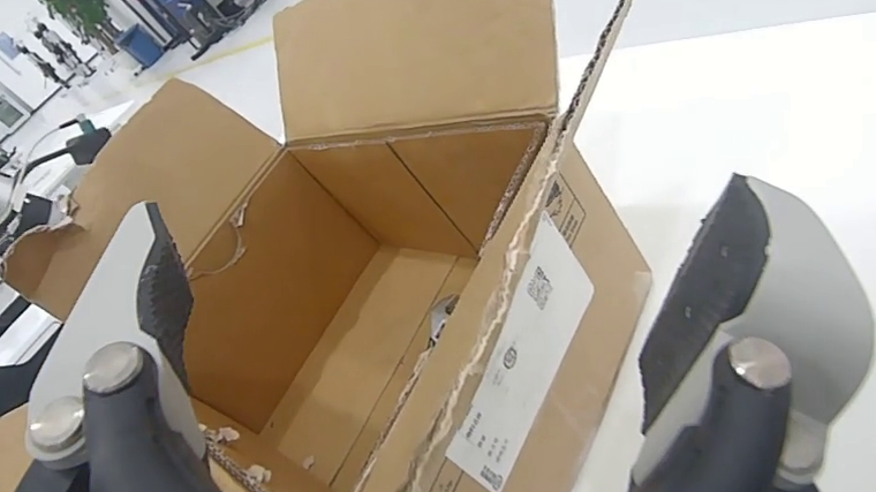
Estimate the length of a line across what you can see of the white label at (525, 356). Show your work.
Physical size ≈ 12.8 cm
Endpoints: (477, 480), (569, 248)
Size in the image = √((569 - 477)² + (480 - 248)²) = 250 px
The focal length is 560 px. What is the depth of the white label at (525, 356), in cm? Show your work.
Distance from the camera = focal length · physical size / size in the image = 560 · 12.8 / 250 = 28.7 cm
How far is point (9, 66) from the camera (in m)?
6.004
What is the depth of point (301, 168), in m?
0.526
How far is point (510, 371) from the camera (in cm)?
27.5
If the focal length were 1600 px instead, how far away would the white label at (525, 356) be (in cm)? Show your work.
Distance from the camera = focal length · physical size / size in the image = 1600 · 12.8 / 250 = 81.9 cm
